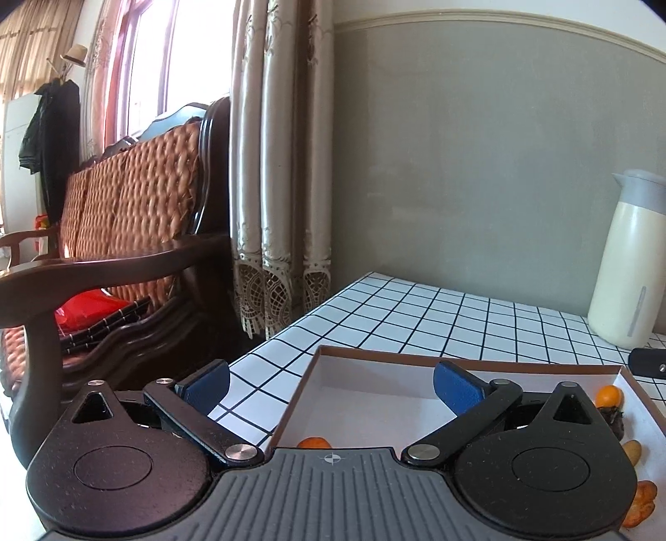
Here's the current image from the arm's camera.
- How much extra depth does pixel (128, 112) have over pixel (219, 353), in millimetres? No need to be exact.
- Approximately 585mm.
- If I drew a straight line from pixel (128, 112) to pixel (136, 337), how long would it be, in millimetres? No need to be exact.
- Approximately 1537mm.
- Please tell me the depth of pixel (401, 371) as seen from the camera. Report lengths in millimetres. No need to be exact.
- Approximately 268mm.
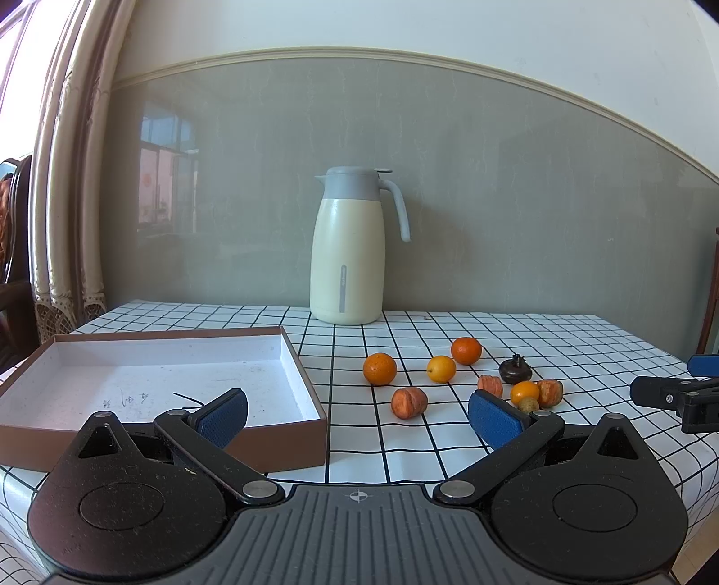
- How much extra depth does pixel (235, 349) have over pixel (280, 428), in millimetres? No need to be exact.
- Approximately 183mm.
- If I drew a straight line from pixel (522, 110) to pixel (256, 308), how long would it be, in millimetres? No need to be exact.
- Approximately 752mm.
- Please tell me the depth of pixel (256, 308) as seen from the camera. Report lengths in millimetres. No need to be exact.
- Approximately 655mm.
